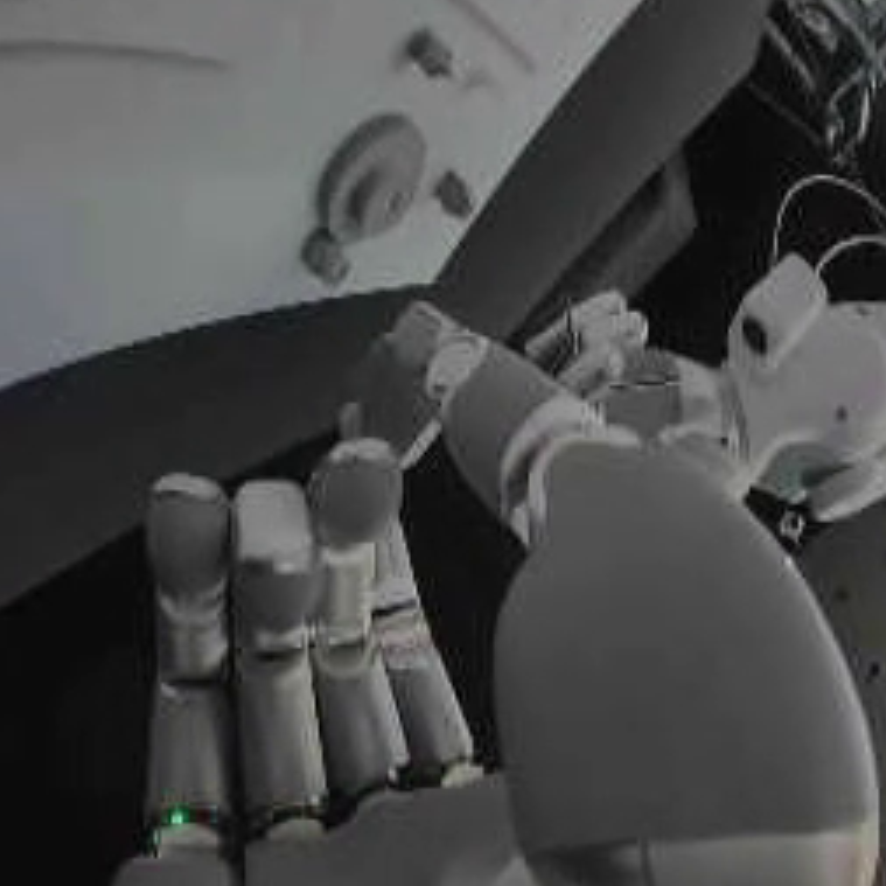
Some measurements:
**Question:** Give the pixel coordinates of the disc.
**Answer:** (376,190)

